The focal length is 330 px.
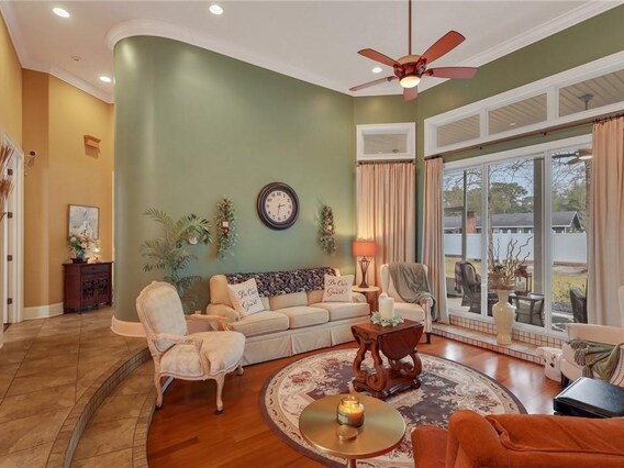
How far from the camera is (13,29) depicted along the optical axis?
428cm

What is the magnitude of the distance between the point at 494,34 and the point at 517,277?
10.9ft

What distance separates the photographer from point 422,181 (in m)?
5.81

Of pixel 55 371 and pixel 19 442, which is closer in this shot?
pixel 19 442

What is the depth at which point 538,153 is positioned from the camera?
4.40m

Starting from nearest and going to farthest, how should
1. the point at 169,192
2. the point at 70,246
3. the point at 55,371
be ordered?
1. the point at 55,371
2. the point at 169,192
3. the point at 70,246

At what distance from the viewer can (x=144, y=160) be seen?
4428mm

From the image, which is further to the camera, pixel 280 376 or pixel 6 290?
pixel 6 290

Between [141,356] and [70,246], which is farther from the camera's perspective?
[70,246]

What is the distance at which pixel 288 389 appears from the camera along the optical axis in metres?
3.39

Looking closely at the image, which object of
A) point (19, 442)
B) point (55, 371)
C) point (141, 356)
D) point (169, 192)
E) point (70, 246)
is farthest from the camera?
point (70, 246)

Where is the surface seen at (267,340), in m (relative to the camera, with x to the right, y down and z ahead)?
(-0.55, 1.32, 4.18)

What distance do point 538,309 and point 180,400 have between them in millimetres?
4539

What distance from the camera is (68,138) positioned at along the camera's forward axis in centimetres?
557

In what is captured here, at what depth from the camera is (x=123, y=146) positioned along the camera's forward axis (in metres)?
4.48

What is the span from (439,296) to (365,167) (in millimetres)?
2596

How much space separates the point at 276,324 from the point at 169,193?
2.24m

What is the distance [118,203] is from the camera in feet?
14.8

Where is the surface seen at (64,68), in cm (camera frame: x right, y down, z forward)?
(-384, -257, 531)

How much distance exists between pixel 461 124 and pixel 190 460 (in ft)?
18.4

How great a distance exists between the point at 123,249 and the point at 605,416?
4.96 m

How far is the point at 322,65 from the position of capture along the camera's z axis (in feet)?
17.5

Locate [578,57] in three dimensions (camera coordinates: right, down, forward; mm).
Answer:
(3232, -2137, 3950)
